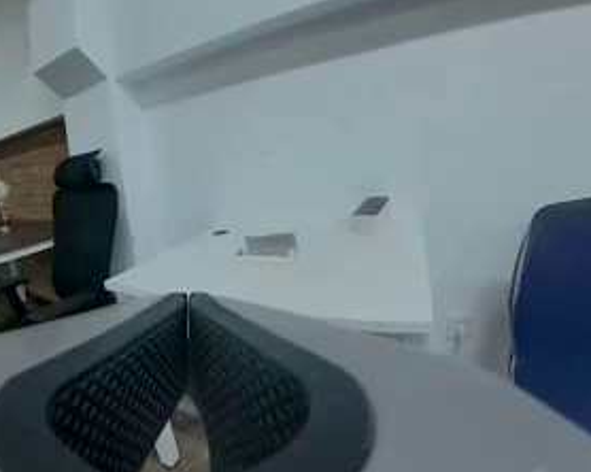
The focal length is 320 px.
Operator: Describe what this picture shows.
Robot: A gripper with dark, textured fingers is in front of a white table holding a few small items against a white wall, with a black office chair on the left and a blue chair on the right.
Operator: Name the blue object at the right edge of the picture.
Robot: The back of a blue chair
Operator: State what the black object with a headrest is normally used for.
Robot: It is normally used for sitting on, such as at a desk.
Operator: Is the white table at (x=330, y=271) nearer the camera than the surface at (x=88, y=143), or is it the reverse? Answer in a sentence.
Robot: The closer one is the white table at (x=330, y=271).
